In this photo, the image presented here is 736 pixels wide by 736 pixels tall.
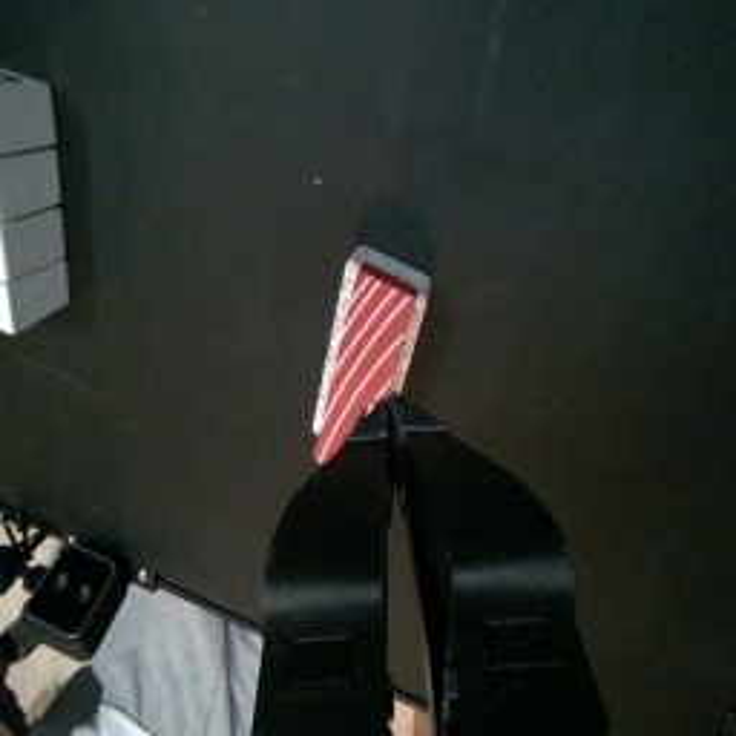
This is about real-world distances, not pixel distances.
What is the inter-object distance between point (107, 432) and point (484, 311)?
273 millimetres

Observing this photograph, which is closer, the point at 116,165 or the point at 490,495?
the point at 490,495

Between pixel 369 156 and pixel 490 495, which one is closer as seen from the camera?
pixel 490 495

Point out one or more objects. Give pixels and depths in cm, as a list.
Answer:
- salmon sushi (372,349): 21.9 cm

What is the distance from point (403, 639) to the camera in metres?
0.315

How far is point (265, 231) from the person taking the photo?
23.5 centimetres

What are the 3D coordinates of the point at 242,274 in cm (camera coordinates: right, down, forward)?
(-6.8, -3.9, 24.8)

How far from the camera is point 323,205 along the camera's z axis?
222 mm

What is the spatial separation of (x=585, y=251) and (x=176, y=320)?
225 millimetres

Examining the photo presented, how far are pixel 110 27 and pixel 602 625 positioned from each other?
361 mm

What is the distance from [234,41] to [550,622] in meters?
0.219

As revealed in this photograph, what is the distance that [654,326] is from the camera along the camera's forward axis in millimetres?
199

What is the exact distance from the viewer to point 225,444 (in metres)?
0.296

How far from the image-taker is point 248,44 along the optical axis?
20.7cm

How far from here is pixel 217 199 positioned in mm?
237

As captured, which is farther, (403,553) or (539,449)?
(403,553)

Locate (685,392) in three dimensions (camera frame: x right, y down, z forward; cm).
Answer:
(14.6, 0.8, 20.5)

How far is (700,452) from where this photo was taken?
21.2cm
